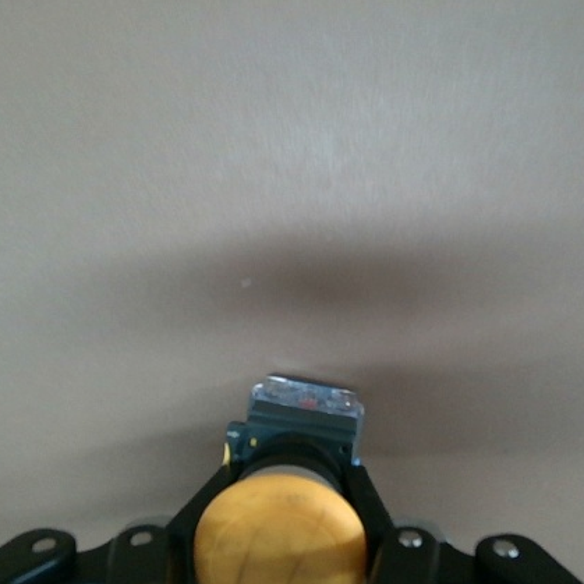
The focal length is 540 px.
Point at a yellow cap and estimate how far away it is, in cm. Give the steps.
Location: (279, 538)
Endpoints: (194, 553), (365, 553)
Size in the image = 365 - 194 = 171 px
Physical size ≈ 3.8 cm
Distance from the camera = focal length * physical size / size in the image = 540 * 3.8 / 171 = 12.0 cm
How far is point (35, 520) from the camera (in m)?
0.210
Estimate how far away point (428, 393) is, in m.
0.197
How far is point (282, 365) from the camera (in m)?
0.197
